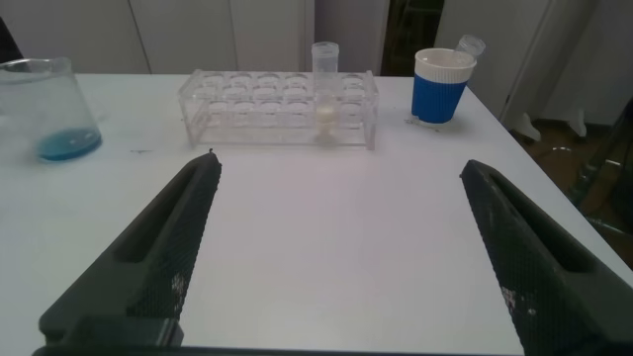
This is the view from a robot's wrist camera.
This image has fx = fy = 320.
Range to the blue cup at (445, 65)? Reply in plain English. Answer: The estimated depth of the blue cup at (445, 65) from the camera is 43.6 cm.
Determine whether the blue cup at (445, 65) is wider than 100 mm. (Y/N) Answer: N.
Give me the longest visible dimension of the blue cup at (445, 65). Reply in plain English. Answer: End to end, the blue cup at (445, 65) spans about 10.1 cm.
